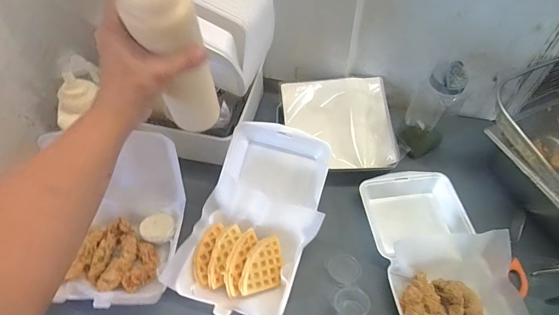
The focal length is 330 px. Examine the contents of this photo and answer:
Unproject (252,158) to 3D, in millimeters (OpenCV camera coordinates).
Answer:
(-50, 2, 665)

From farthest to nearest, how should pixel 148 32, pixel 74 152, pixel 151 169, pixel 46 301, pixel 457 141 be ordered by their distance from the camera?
pixel 457 141 → pixel 151 169 → pixel 148 32 → pixel 74 152 → pixel 46 301

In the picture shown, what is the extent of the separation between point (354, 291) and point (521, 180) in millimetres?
412

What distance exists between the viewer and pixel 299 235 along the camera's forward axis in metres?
0.582

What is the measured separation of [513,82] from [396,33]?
0.285m

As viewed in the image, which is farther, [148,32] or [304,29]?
[304,29]

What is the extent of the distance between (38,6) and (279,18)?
448 mm

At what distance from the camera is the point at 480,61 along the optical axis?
0.672m

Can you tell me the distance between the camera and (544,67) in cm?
67.0

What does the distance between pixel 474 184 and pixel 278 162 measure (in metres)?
0.454

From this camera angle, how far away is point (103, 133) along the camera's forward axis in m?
0.330

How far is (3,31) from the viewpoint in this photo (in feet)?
2.107

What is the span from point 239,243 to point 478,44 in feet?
1.981

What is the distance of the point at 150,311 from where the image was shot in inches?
21.38

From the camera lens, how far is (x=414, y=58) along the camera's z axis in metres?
0.719

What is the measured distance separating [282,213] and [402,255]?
0.218 metres

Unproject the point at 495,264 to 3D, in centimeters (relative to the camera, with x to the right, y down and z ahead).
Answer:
(36.5, 18.0, 51.9)

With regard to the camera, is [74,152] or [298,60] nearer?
[74,152]

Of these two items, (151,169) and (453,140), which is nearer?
(151,169)

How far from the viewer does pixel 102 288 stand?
534 millimetres

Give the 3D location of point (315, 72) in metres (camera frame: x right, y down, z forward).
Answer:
(0.084, -0.193, 0.771)

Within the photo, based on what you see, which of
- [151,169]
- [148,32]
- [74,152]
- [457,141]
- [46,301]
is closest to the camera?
[46,301]

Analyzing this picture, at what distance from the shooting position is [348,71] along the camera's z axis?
776mm
